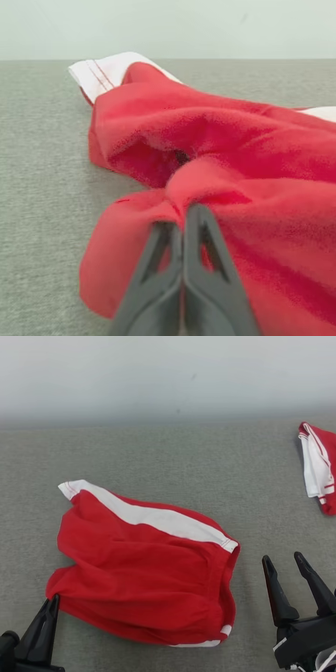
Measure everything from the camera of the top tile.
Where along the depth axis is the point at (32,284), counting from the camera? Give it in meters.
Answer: 0.173
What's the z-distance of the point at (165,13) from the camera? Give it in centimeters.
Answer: 53.1
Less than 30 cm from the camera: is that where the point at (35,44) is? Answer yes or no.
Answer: no
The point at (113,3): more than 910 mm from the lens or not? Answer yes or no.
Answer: no
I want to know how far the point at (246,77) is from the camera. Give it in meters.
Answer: 0.364
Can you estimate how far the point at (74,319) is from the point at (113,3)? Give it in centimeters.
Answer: 42.9
